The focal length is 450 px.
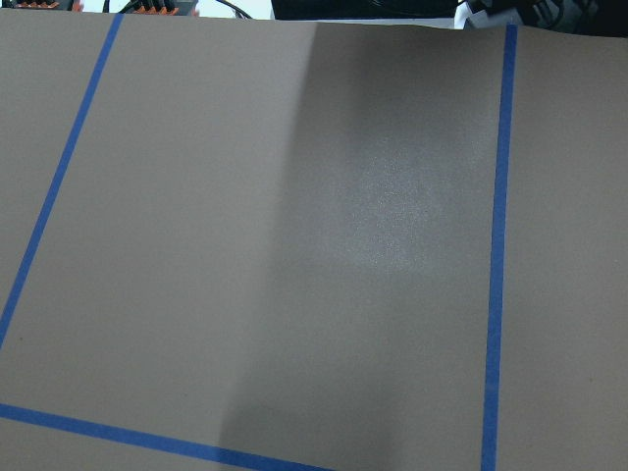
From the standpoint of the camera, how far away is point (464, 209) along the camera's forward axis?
1.225 ft

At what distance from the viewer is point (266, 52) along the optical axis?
17.59 inches

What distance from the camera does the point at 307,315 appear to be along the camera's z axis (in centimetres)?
36.0

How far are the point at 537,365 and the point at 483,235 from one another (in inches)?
4.13

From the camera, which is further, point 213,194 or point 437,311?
point 213,194

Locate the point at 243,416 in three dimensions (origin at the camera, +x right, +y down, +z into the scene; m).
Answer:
(-0.053, 0.138, 0.342)

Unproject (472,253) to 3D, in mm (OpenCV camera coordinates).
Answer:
(126, 16, 361)

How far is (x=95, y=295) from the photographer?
0.386 m

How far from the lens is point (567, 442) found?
31.3 cm

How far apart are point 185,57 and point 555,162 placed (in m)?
0.360

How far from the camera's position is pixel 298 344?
354mm

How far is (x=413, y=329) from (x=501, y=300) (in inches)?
2.80

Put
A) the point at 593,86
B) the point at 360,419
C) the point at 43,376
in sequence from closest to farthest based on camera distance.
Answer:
the point at 360,419
the point at 43,376
the point at 593,86

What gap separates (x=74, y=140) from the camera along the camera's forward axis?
43.9cm

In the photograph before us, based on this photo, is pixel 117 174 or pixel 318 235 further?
pixel 117 174

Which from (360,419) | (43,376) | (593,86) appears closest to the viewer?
(360,419)

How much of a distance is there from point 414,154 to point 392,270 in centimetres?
10.6

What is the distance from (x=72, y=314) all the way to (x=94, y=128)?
7.14 inches

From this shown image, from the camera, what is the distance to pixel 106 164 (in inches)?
16.77

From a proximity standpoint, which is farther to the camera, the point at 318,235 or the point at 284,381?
the point at 318,235

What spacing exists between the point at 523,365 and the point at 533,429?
0.043 metres

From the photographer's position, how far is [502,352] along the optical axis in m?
0.336

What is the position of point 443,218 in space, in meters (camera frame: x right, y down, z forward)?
(0.106, -0.013, 0.373)
